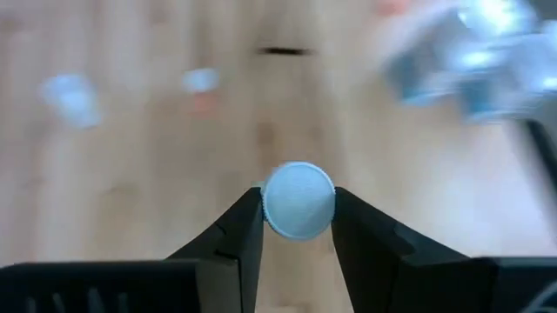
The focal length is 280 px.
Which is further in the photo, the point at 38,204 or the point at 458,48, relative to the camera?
the point at 38,204

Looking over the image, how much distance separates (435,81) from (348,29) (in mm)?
304

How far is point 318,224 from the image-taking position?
97mm

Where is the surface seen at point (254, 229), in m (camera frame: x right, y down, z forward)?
(-0.006, 0.020, 0.078)

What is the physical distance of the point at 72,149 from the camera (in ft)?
0.995

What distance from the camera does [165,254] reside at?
0.289m

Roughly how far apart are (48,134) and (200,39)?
0.712ft

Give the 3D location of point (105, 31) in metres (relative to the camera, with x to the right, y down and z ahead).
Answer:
(-0.221, -0.159, 0.364)

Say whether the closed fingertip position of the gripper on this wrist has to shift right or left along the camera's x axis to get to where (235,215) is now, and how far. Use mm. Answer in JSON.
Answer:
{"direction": "left", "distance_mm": 22}

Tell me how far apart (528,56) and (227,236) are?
0.248 metres

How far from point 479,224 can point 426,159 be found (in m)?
0.114

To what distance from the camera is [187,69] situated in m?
0.373

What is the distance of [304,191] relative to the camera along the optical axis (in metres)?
0.097

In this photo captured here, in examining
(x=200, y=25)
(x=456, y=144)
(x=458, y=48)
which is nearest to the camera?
(x=458, y=48)

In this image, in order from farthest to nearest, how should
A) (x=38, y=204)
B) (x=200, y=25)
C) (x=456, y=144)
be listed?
(x=456, y=144) → (x=200, y=25) → (x=38, y=204)

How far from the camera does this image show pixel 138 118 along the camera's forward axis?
1.094ft

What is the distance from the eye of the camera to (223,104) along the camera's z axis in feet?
1.203

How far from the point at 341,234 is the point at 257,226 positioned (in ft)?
0.095

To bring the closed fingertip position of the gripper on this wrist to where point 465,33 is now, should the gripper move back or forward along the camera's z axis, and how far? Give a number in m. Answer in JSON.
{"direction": "forward", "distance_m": 0.070}

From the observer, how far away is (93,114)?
12.66 inches

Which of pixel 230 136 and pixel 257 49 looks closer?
pixel 230 136

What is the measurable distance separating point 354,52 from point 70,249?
0.454 metres

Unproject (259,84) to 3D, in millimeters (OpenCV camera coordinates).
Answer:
(-24, -97, 391)

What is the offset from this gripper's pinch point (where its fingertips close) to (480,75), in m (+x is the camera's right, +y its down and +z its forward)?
(0.157, -0.085, 0.123)

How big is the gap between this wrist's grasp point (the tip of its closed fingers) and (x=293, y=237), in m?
0.017

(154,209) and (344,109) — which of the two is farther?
(344,109)

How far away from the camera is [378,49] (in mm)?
477
